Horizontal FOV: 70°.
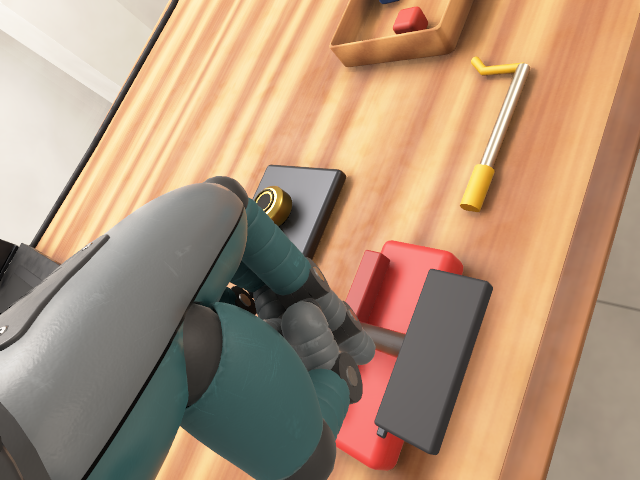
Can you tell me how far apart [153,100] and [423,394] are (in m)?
0.913

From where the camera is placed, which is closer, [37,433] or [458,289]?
[37,433]

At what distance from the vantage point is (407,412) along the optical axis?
0.755 ft

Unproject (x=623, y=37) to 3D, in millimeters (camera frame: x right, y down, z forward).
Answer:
(260, -173, 389)

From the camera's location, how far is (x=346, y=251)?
47.8 centimetres

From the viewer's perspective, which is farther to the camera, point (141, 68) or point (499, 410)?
point (141, 68)

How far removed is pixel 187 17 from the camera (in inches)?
40.74

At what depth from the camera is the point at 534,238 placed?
0.366 meters

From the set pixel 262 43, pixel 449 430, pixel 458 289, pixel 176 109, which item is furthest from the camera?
pixel 176 109

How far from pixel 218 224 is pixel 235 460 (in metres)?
0.057

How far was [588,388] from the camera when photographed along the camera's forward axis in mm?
930

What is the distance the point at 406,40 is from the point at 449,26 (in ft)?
0.156

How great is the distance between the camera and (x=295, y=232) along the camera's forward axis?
0.509 meters

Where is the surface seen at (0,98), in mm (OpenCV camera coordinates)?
(-1526, -676, 2171)

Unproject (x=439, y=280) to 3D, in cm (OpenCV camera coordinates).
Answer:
(6.5, 2.2, 24.9)

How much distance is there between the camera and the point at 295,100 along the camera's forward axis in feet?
2.117

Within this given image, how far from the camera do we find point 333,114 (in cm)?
58.2

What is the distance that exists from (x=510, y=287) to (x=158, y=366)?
333 millimetres

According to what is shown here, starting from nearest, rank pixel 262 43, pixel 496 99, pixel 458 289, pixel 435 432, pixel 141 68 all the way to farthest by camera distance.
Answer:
pixel 435 432 < pixel 458 289 < pixel 496 99 < pixel 262 43 < pixel 141 68

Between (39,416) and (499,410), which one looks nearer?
(39,416)

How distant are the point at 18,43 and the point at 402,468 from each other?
263.0 cm

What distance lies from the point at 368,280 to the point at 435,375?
15.6 centimetres

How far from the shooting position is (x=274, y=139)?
25.11 inches
